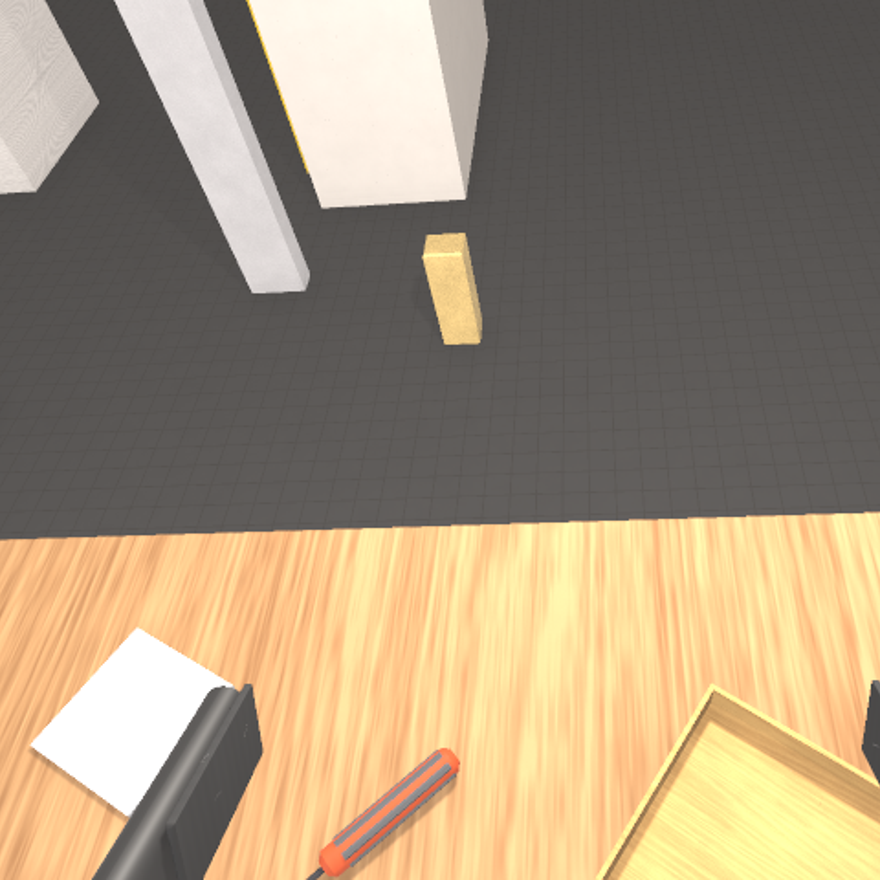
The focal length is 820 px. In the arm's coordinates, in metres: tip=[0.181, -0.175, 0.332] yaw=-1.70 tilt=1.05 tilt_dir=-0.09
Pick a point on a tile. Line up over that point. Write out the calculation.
Tile: at (127, 719)
Spot straight below the gripper: below the image
Offset right in the image ≈ -0.252 m
Offset up in the image ≈ 0.115 m
Image right, in the arm's axes = (cos(yaw), sin(yaw)) = (cos(-1.70), sin(-1.70)) = (-0.129, -0.992)
Image up, in the arm's axes = (-sin(yaw), cos(yaw)) = (0.992, -0.129)
Move = offset right × image right + offset up × image up = -0.252 × (-0.129, -0.992) + 0.115 × (0.992, -0.129) = (0.147, 0.235) m
Target = tip + move = (0.181, -0.175) + (0.147, 0.235) = (0.328, 0.060) m
Length of the move = √(0.147² + 0.235²) = 0.277 m
Lined up to begin with (within 0.02 m)? 0.277 ≥ 0.02, so no
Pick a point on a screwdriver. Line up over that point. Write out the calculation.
Screwdriver: at (387, 813)
Spot straight below the gripper: below the image
Offset right in the image ≈ -0.101 m
Offset up in the image ≈ 0.062 m
Image right, in the arm's axes = (cos(yaw), sin(yaw)) = (cos(-1.70), sin(-1.70)) = (-0.129, -0.992)
Image up, in the arm's axes = (-sin(yaw), cos(yaw)) = (0.992, -0.129)
Move = offset right × image right + offset up × image up = -0.101 × (-0.129, -0.992) + 0.062 × (0.992, -0.129) = (0.075, 0.092) m
Target = tip + move = (0.181, -0.175) + (0.075, 0.092) = (0.256, -0.083) m
Length of the move = √(0.075² + 0.092²) = 0.119 m
Lined up to begin with (within 0.02 m)? 0.119 ≥ 0.02, so no
